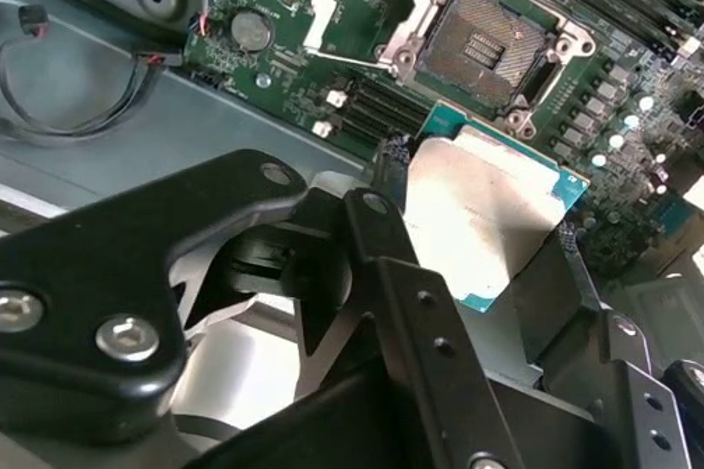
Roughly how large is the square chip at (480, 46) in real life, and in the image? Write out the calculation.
True size ~ 5.6 cm
Edges: (437, 24), (529, 71)
Size in the image = sqrt((529 - 437)**2 + (71 - 24)**2) = 103 px
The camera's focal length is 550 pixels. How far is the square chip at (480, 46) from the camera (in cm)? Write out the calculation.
Distance = focal length * true size / size in the image = 550 * 5.6 / 103 = 29.9 cm
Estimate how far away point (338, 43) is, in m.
0.30
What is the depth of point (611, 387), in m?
0.10
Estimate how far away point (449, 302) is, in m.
0.09
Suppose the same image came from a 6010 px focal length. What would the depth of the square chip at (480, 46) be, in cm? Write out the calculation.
Distance = focal length * true size / size in the image = 6010 * 5.6 / 103 = 326.8 cm
